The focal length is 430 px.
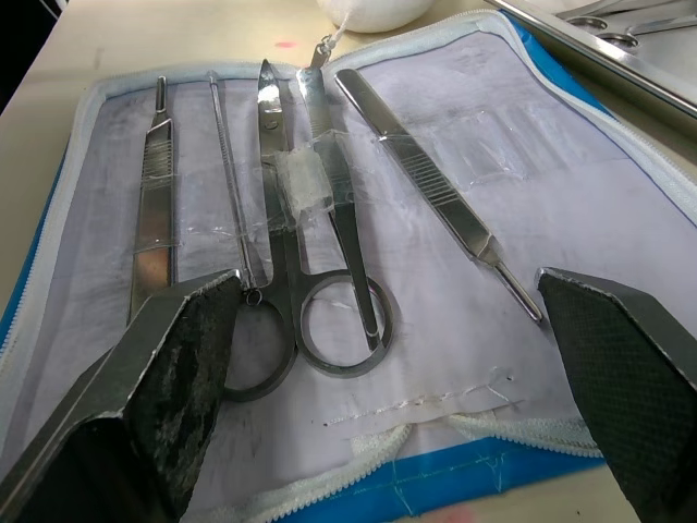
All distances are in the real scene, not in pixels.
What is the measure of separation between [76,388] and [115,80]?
149 millimetres

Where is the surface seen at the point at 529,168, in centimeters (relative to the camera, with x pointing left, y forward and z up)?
(-5.3, 12.5, 2.6)

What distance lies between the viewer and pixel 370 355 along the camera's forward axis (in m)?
0.092

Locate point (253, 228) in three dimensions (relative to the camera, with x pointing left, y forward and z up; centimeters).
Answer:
(2.7, 11.8, 0.8)

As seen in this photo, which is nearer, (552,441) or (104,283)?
(552,441)

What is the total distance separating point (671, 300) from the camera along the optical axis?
0.094m

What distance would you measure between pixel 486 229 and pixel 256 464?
7.7cm

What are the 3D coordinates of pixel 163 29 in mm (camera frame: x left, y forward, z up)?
(97, 221, 119)

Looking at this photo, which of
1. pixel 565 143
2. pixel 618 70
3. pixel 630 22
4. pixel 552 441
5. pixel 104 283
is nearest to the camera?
pixel 552 441

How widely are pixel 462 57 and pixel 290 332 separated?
5.27 inches

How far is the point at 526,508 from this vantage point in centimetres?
7.4

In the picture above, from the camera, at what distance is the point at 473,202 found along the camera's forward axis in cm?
11.8

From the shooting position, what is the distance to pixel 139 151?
14.3cm

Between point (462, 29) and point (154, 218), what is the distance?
0.486 feet

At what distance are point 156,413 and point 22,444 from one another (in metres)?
0.047

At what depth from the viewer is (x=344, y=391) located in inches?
3.43

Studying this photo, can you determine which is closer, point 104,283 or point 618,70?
point 104,283

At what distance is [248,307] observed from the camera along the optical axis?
0.334ft

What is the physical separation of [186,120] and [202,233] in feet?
0.196

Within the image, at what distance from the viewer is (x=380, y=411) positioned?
8.4 centimetres

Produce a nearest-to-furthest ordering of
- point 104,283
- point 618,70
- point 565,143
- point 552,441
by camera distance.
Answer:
point 552,441 < point 104,283 < point 565,143 < point 618,70

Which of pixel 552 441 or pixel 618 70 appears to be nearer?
pixel 552 441

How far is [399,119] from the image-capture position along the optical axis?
146mm
